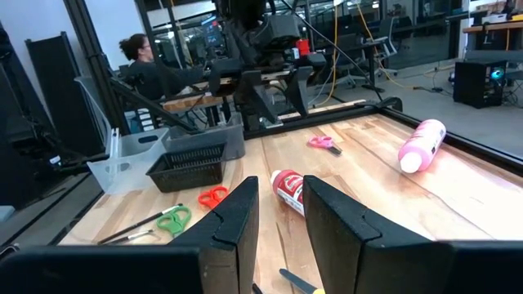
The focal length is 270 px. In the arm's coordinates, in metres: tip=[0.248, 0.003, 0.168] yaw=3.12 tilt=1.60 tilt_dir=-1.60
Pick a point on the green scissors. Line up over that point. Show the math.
Green scissors: at (172, 223)
Going straight down, the gripper lands: below the picture
Error right in the picture: about -0.194 m
Error up in the picture: about 0.264 m
Picture right, in the arm's axes = (cos(yaw), sin(yaw)) = (cos(3.12), sin(3.12)) = (-1.000, 0.022)
Picture up, in the arm's axes = (-sin(yaw), cos(yaw)) = (-0.022, -1.000)
Move = error right * picture right + error up * picture up = -0.194 * (-1.000, 0.022) + 0.264 * (-0.022, -1.000) = (0.188, -0.268) m
Target = tip + move = (0.248, 0.003) + (0.188, -0.268) = (0.436, -0.265) m
Distance to move = sqrt(0.188^2 + (-0.268)^2) = 0.327 m
Lined up before the move (within 0.02 m)? 0.327 >= 0.02, so no
